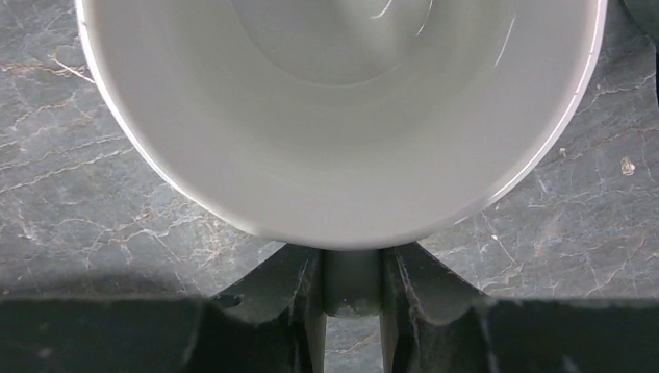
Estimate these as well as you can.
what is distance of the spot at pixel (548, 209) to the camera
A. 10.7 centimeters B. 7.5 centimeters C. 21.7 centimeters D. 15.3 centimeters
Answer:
C. 21.7 centimeters
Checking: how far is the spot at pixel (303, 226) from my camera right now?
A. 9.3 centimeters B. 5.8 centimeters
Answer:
A. 9.3 centimeters
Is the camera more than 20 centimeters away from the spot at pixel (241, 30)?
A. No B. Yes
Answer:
A. No
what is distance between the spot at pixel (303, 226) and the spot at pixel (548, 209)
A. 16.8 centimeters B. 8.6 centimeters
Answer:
A. 16.8 centimeters
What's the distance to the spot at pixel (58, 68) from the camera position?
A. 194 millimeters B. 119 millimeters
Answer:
A. 194 millimeters
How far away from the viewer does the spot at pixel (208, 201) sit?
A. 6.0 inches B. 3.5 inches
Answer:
B. 3.5 inches
